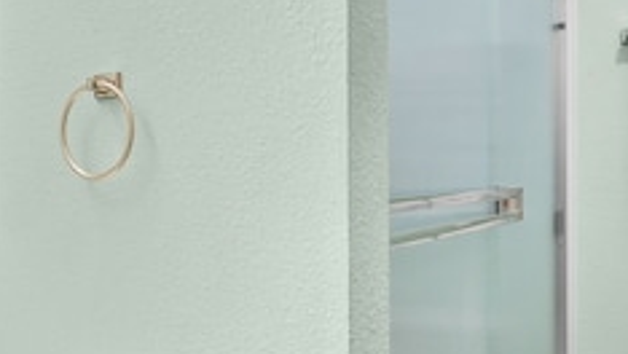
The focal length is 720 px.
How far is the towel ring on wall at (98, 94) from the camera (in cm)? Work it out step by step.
Edge pixels: (98, 73), (98, 182)
Physical size ≈ 15.9 cm
Size in the image = 182 − 73 = 109 px
Distance from the camera = focal length × physical size / size in the image = 720 × 15.9 / 109 = 105.0 cm
